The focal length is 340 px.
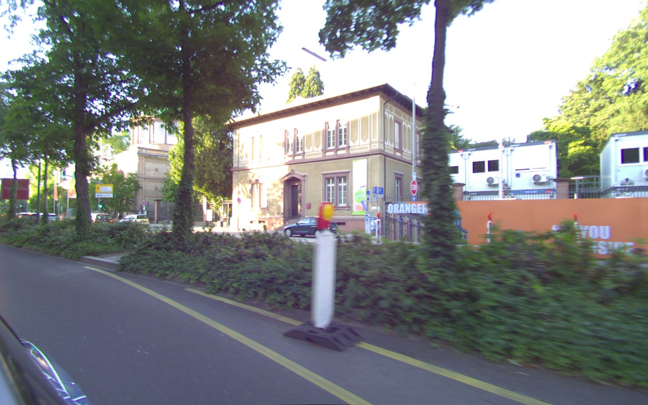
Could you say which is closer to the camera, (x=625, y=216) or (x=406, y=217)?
(x=625, y=216)

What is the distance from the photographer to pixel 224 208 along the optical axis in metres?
36.1

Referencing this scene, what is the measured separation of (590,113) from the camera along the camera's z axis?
3248cm

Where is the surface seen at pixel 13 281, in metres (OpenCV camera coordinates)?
(-6.62, 1.69, 7.31)

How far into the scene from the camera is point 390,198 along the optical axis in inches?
1010

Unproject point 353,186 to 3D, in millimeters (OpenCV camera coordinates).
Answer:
(2632, -1055, 25372)

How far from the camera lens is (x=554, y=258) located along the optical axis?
5.08m

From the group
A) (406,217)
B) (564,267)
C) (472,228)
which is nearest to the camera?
(564,267)

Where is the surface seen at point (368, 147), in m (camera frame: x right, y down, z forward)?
(3.64, -3.82, 24.81)

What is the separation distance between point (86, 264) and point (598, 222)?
16052 mm

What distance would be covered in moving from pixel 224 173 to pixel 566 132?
30.5 meters

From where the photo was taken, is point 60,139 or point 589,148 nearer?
point 60,139

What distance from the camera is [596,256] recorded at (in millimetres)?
4115

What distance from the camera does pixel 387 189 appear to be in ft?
83.1

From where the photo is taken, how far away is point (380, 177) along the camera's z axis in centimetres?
2424

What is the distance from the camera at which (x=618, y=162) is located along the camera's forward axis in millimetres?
17813

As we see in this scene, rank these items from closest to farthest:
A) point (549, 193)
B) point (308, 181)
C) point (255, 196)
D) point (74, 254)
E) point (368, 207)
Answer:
point (74, 254) < point (549, 193) < point (368, 207) < point (308, 181) < point (255, 196)

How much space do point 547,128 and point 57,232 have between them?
32432 mm

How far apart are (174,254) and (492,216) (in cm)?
1130

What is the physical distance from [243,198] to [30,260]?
881 inches

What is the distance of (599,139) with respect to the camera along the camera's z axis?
3073cm

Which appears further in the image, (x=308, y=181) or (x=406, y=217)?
(x=308, y=181)

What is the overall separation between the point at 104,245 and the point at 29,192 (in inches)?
610
